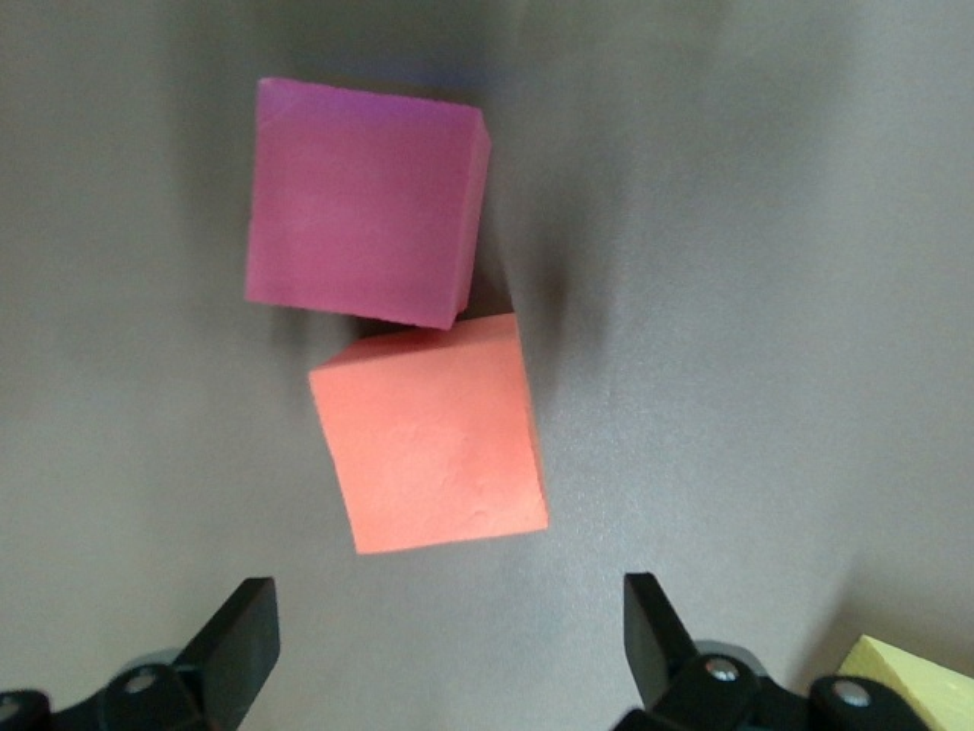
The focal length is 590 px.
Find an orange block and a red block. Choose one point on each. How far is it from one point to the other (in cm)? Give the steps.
Orange block: pixel (434, 436), depth ≈ 17.2 cm
Red block: pixel (364, 206), depth ≈ 15.8 cm
Difference in the image plane ≈ 6.6 cm
Depth difference = 17.2 − 15.8 = 1.4 cm
Total distance = √(difference in the image plane² + depth difference²) = √(6.6² + 1.4²) = 6.7 cm
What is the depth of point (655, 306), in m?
0.22
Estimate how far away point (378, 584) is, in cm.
24.9
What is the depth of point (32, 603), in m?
0.26
